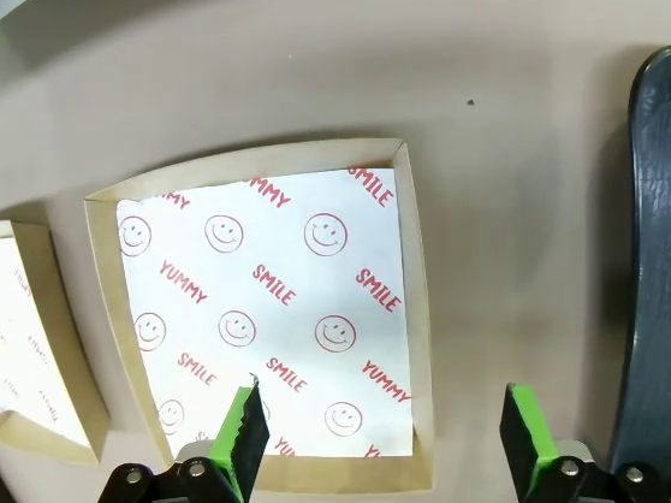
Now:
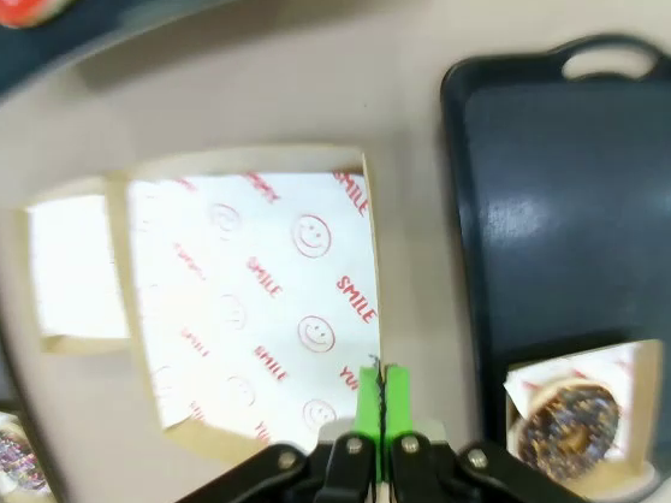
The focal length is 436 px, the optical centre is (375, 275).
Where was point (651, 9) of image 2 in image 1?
out of view
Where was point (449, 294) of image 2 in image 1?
[571, 425]
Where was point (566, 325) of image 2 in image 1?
out of view
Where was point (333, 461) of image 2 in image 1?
on the gripper
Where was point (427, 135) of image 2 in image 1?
[583, 170]
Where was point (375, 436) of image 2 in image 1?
on the gripper
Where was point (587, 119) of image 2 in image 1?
out of view
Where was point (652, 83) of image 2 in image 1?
out of view
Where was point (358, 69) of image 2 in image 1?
[463, 27]
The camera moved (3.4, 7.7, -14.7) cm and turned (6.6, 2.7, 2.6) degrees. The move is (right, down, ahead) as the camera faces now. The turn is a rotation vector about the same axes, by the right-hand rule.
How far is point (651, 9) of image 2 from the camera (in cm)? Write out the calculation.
Match in image 1: out of view, so can't triangulate
Depth: about 27.6 cm
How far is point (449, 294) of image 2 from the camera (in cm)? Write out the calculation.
Match in image 1: (571, 425)
Lens distortion: too large to triangulate
Depth: about 33.3 cm
